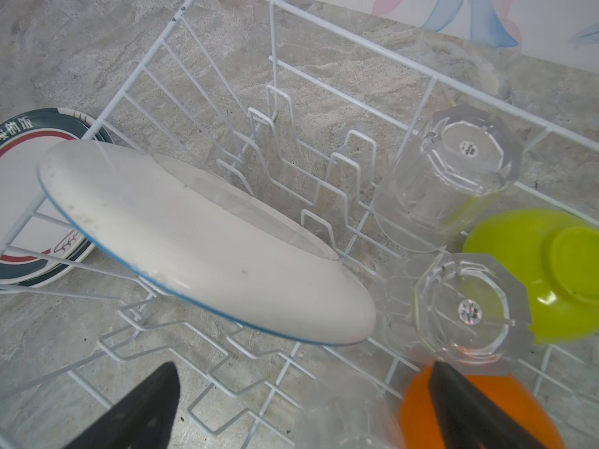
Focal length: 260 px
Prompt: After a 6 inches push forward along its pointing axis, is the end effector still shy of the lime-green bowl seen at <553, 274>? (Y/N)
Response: N.

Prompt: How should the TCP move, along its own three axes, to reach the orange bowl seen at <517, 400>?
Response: Right by 5.7 inches, down by 3.4 inches, forward by 1.7 inches.

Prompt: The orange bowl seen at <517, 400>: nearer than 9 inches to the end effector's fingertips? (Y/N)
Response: Y.

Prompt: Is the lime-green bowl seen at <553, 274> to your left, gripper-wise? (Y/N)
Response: N.

